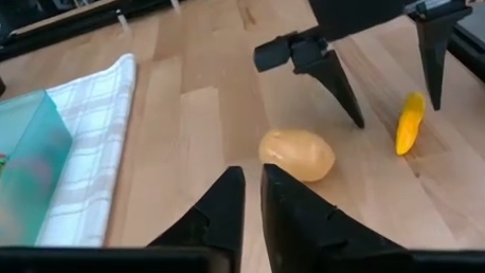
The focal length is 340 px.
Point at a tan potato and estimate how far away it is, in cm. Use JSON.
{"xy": [293, 149], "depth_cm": 25.6}
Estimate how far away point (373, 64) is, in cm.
35.5
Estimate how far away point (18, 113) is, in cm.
39.3
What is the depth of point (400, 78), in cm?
32.7
